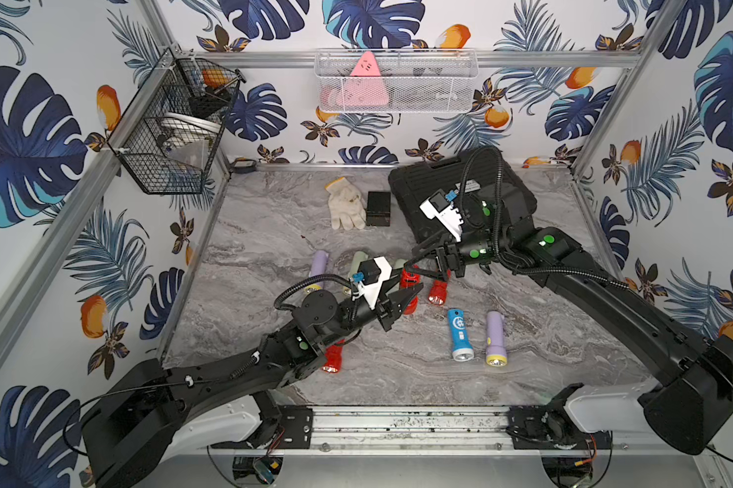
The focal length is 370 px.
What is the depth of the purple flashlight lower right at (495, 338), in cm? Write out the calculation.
Edges: (495, 309), (495, 367)
Physical span ≈ 13.2 cm
Span in the image = 367 - 309 = 58 px
Distance from the camera = focal length * physical span / span in the image = 370 * 13.2 / 58 = 84.2 cm
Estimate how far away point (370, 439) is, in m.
0.751
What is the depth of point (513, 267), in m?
0.559
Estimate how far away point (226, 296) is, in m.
0.952
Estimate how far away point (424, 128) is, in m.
1.163
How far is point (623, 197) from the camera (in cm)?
103.5
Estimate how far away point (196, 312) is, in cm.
92.4
